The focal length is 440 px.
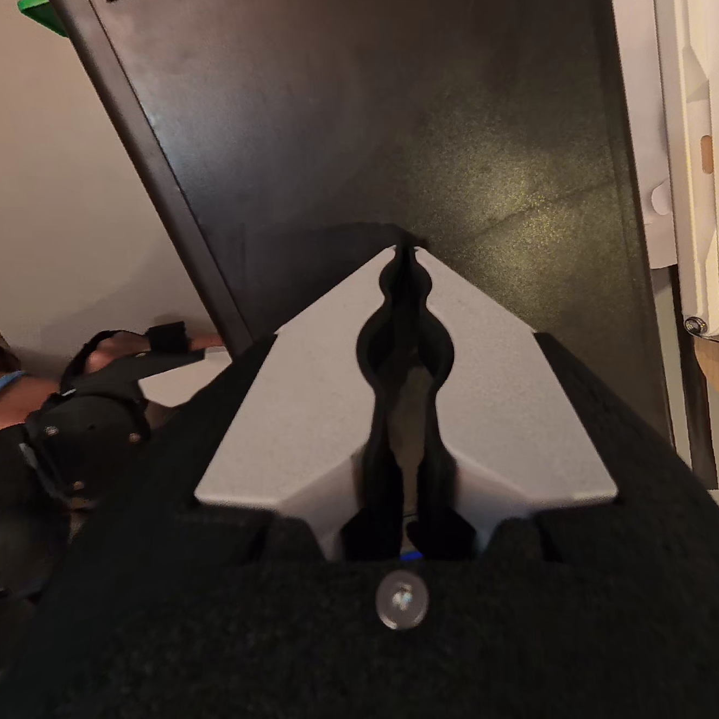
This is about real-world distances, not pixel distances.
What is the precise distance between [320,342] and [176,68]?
0.335 ft

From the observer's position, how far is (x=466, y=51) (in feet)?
0.390

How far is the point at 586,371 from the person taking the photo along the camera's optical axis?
83 mm

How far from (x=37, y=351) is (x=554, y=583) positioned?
19.10 inches

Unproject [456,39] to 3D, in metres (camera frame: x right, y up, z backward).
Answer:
(0.029, 0.098, -0.118)

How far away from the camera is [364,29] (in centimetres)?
11.9

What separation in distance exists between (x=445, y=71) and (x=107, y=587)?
0.143 meters

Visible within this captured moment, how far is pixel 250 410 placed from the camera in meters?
0.083

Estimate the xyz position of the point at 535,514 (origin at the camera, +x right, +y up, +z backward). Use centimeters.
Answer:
(2.6, -2.1, -6.4)

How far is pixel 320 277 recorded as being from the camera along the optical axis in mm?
155

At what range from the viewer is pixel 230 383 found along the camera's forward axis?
0.289 ft

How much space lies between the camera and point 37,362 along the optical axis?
1.422ft

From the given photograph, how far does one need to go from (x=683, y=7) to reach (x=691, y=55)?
0.070 ft

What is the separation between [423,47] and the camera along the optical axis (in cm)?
12.0

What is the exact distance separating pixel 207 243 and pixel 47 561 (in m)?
0.177

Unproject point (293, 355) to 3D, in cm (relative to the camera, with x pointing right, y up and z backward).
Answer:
(-1.3, 0.2, -9.3)

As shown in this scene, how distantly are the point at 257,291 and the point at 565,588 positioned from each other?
0.436 feet

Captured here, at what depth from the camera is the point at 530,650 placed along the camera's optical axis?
0.160ft
